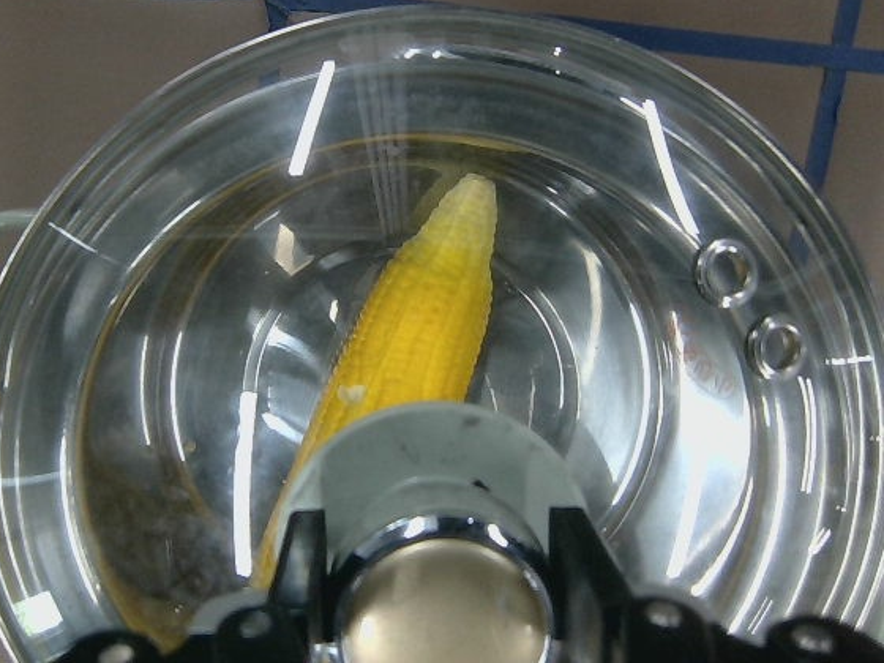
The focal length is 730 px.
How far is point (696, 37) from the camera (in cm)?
31.0
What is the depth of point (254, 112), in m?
0.193
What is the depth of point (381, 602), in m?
0.130
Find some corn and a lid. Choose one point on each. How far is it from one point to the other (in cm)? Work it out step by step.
Corn: pixel (412, 348), depth: about 24.3 cm
Lid: pixel (636, 359), depth: about 27.8 cm
Gap across the image: about 8.7 cm
Depth gap = 27.8 - 24.3 = 3.5 cm
Total distance = sqrt(gap across the image^2 + depth gap^2) = sqrt(8.7^2 + 3.5^2) = 9.4 cm
